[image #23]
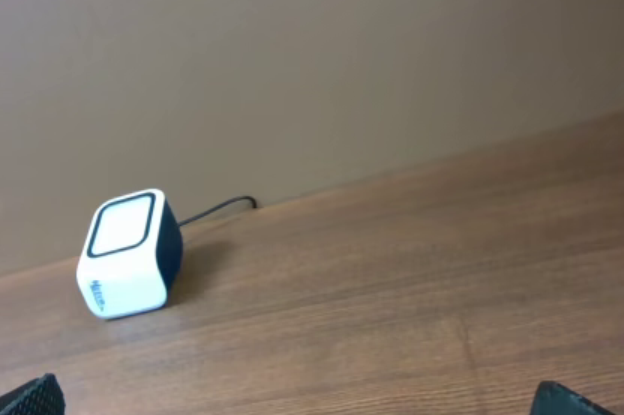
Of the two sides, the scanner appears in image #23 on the left.
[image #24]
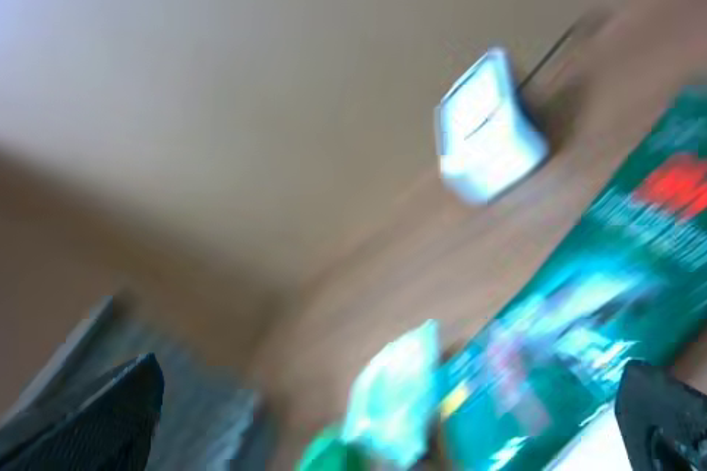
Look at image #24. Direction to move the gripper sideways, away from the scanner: left.
